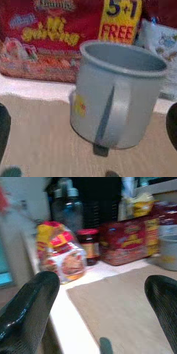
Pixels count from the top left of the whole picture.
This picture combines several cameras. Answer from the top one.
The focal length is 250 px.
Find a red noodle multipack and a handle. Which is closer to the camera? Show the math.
Red noodle multipack: at (63, 25), depth ≈ 30.1 cm
Handle: at (115, 96), depth ≈ 18.7 cm
Depths: 18.7 < 30.1
Closer: handle
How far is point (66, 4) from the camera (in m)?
0.29
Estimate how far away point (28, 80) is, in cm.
33.0
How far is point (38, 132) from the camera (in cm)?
23.4
